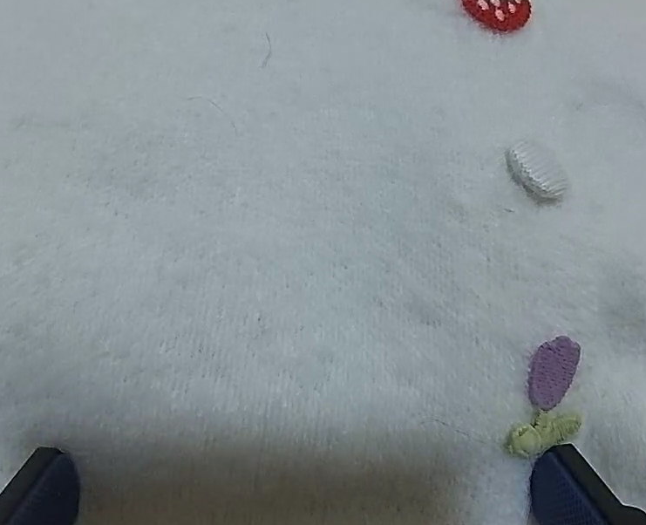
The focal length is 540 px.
How far into the scene is pixel (408, 163), counting from the camera, in cm? -> 10.5 cm.
i need the depth for pixel (344, 128)
Measure in cm. -> 10.7 cm.
Find the distance between pixel (210, 240) and the camera. Measure in cm. -> 9.7 cm.
